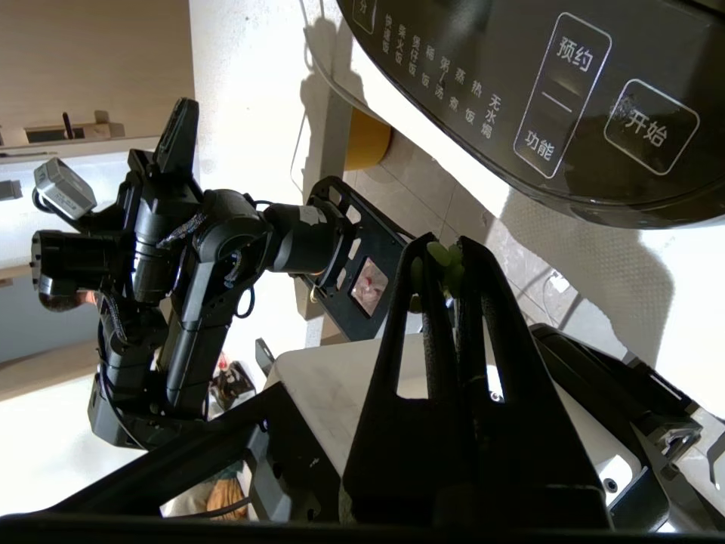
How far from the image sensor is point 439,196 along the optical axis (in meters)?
1.563

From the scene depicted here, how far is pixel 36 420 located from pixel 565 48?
3.367 metres

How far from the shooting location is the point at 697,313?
0.958 feet

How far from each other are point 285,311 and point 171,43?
78.66 inches

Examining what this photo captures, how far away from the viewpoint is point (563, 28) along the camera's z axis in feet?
0.408

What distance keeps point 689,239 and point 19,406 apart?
3.409 m

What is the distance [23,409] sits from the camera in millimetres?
2850

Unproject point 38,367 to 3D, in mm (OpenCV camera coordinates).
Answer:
(-1941, 574, 3082)

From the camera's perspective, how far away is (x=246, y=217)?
0.531 meters

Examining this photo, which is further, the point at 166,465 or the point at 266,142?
the point at 266,142

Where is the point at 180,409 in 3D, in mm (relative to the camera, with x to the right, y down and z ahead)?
(-227, 171, 630)

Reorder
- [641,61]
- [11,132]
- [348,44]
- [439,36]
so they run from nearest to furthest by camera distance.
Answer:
[641,61]
[439,36]
[348,44]
[11,132]

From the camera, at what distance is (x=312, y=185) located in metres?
0.724

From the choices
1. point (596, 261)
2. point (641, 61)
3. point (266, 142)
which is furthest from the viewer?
point (266, 142)

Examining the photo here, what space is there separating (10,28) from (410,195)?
181.7 centimetres

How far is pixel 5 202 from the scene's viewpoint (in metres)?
2.515

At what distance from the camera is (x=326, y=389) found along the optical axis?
0.292 metres

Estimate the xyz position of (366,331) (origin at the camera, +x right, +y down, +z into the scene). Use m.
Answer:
(0.005, 0.070, 0.586)

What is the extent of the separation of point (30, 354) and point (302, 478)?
350.4 cm

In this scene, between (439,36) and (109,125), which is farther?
(109,125)

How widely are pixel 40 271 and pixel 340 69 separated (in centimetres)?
37.5

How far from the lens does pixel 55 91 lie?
7.592 ft

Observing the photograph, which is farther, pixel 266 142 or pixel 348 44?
pixel 266 142
